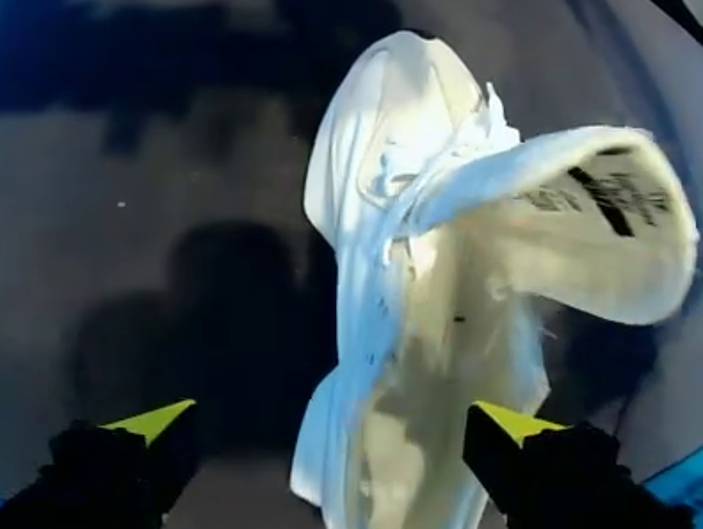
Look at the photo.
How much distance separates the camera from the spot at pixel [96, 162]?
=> 8 inches
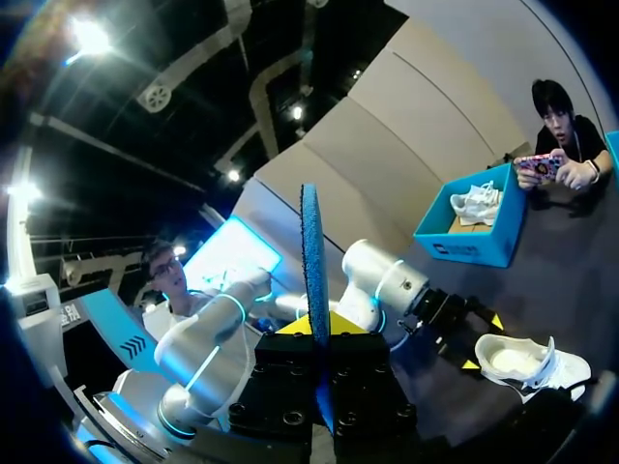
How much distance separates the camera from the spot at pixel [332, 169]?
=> 83 inches
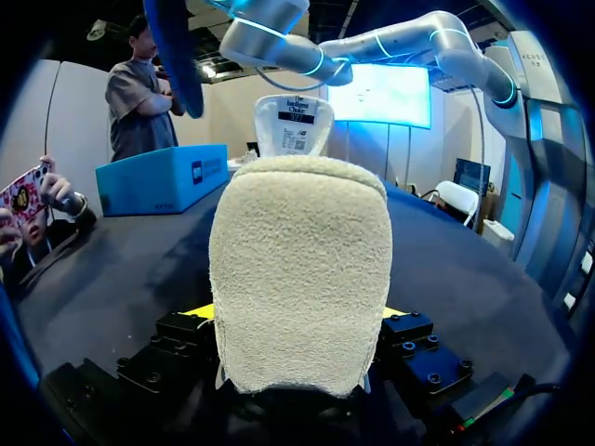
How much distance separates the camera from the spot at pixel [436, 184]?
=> 78 inches
